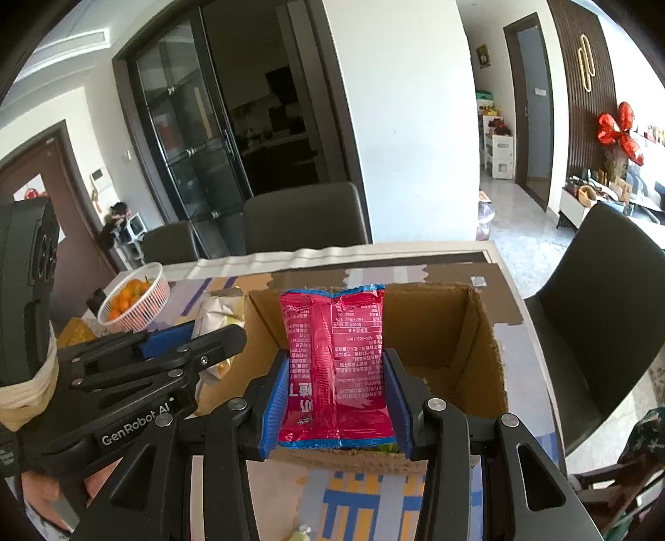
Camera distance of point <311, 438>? 0.094 m
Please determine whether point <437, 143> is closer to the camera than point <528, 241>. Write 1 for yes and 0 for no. 1
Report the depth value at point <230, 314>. 0.147 m
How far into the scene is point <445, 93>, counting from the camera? 0.828 m
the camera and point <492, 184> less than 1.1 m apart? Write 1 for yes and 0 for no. 0
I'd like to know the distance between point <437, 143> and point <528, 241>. 1.273 m
